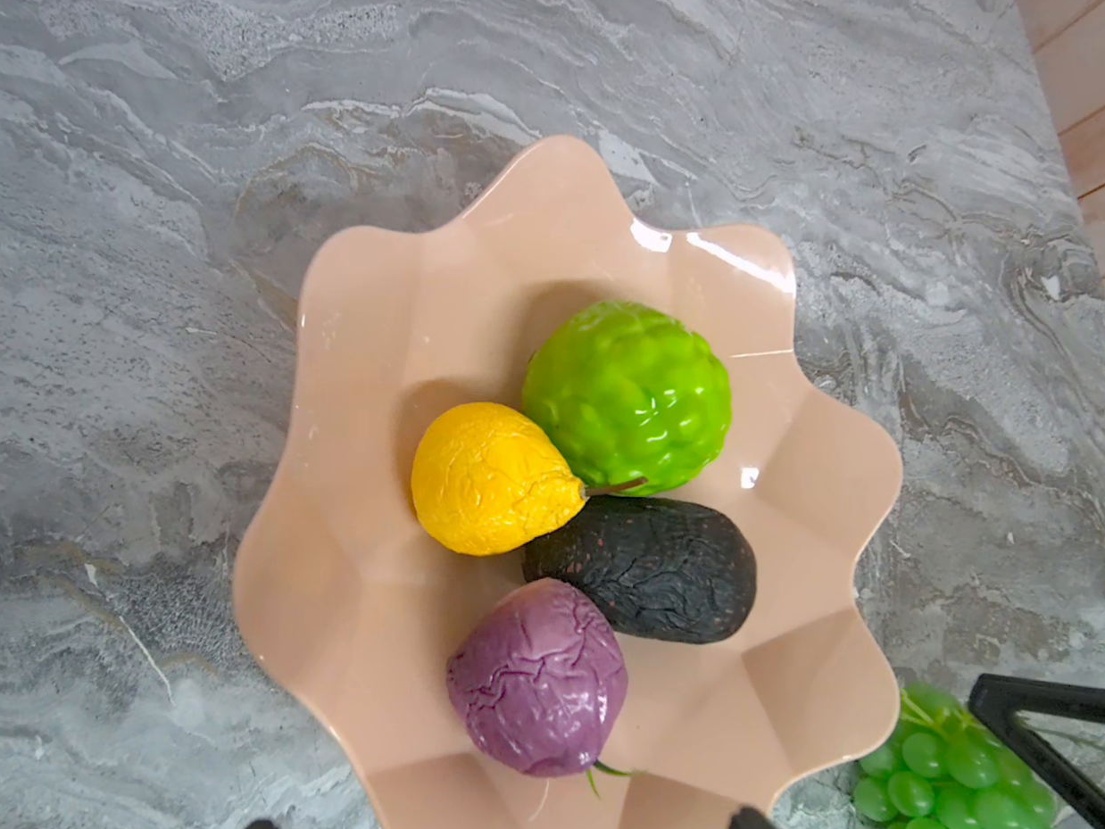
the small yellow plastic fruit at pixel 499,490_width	51mm
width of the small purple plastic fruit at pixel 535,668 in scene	51mm
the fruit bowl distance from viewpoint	219mm
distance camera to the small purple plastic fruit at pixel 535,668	179mm
